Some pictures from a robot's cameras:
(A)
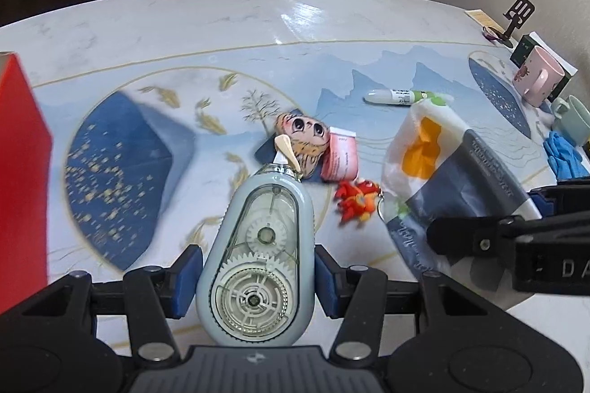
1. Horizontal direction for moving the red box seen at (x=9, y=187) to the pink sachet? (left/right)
right
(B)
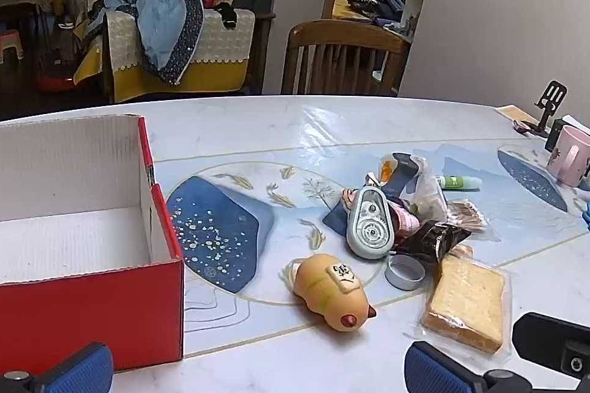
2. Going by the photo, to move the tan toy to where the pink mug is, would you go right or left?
right
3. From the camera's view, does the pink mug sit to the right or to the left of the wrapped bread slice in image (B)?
right
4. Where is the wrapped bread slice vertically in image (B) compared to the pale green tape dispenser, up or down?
down
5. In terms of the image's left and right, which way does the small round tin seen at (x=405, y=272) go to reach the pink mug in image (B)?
right
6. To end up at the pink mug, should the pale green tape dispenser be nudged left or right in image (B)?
right
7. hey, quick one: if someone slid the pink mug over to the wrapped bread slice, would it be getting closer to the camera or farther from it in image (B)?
closer
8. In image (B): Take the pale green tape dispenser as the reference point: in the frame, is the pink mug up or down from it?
up
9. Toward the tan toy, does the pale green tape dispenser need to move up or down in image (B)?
down
